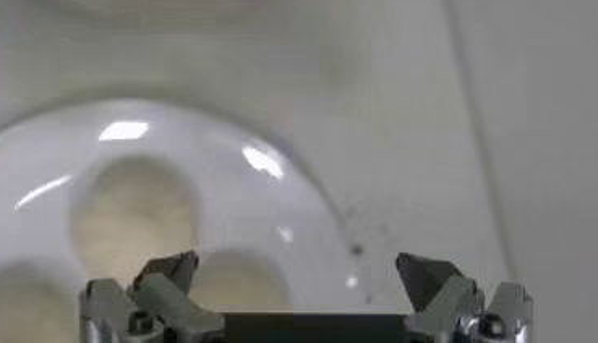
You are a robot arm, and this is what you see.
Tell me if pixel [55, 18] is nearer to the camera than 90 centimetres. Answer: yes
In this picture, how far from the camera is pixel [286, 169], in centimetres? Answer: 37.5 centimetres
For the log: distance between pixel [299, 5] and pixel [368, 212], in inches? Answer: 6.5 inches
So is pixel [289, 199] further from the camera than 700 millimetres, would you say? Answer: no
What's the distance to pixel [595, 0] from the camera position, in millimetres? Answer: 440 millimetres
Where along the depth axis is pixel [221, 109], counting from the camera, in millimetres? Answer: 367 millimetres
